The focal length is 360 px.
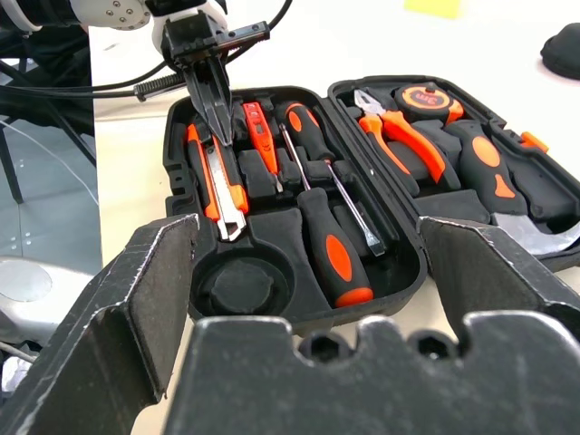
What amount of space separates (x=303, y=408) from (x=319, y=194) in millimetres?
208

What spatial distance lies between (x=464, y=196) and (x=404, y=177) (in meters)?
0.043

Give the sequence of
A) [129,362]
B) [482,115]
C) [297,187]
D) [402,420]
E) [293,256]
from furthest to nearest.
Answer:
[482,115] → [297,187] → [293,256] → [129,362] → [402,420]

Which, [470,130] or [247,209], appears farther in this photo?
[470,130]

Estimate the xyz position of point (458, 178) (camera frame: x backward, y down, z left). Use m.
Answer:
(-0.270, -0.026, -0.129)

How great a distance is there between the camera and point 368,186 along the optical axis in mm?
258

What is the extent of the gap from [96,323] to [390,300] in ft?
0.509

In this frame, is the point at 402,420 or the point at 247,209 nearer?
the point at 402,420

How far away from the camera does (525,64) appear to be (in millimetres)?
496

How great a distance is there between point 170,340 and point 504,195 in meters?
0.255

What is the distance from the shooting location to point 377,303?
0.598 ft

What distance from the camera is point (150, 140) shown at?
12.90 inches

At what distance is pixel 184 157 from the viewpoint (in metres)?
0.270

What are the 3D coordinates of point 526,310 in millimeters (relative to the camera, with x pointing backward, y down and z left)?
(-60, 16, -41)

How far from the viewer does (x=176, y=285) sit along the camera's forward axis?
80 mm

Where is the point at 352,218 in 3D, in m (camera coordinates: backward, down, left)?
(-0.244, 0.003, -0.044)

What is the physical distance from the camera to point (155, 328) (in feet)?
0.217

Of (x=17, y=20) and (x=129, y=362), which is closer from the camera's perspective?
(x=129, y=362)

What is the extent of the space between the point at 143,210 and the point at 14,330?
0.613ft

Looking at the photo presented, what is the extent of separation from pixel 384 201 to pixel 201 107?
0.522ft

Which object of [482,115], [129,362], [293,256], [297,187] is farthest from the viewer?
[482,115]

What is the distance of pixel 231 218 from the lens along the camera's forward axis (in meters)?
0.231

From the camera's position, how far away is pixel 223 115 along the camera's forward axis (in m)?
0.284
